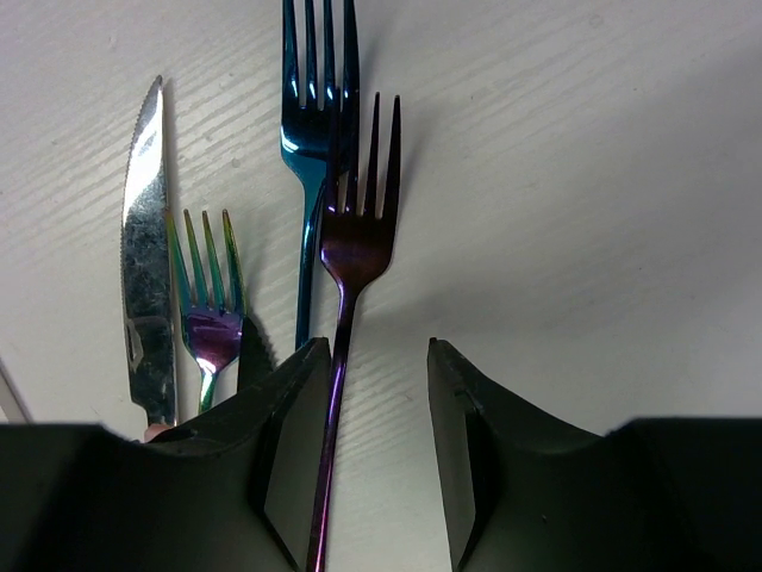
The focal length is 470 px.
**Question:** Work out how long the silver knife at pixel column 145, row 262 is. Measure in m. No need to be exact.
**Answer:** 0.11 meters

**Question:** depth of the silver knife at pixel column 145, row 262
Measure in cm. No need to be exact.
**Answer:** 16 centimeters

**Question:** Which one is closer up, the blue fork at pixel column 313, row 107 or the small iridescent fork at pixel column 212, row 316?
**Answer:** the blue fork

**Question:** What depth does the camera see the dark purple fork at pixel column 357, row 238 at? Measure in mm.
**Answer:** 149 millimeters

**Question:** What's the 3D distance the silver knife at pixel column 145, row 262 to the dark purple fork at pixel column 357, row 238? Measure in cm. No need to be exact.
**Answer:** 7 centimeters

